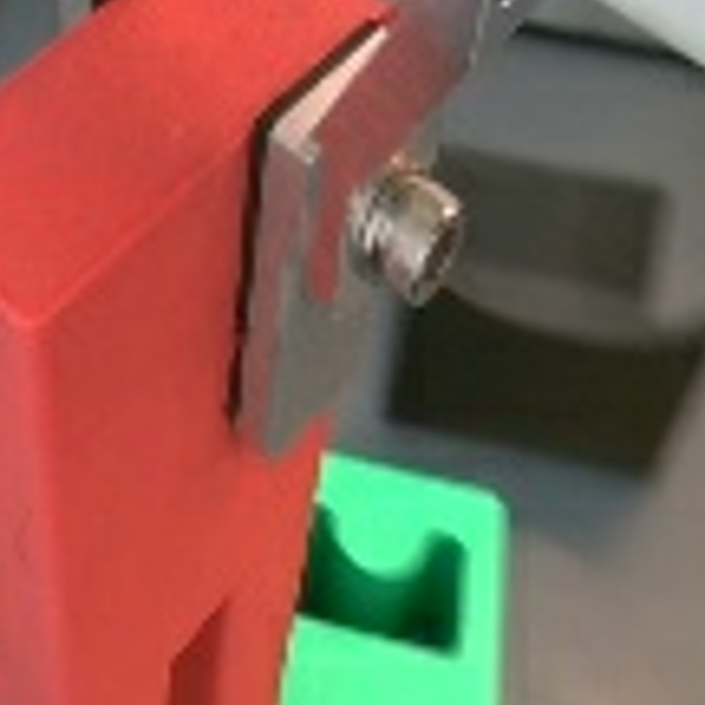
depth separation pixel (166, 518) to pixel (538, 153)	44 centimetres
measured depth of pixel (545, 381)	44 centimetres
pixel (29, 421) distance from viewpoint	11 centimetres
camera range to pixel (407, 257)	12 centimetres
